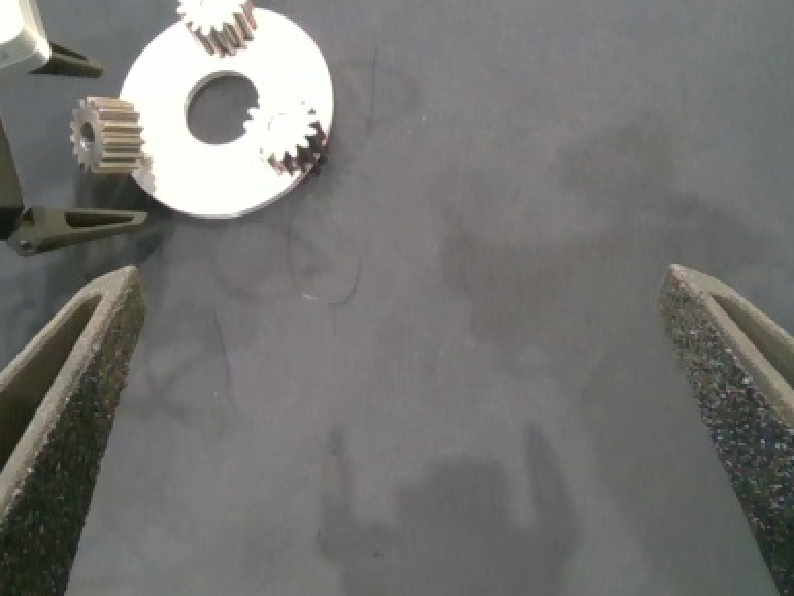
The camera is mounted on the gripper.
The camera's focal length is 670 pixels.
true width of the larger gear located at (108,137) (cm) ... 4
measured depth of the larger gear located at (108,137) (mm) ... 378
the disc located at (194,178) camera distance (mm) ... 401
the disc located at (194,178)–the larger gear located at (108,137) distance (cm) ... 5
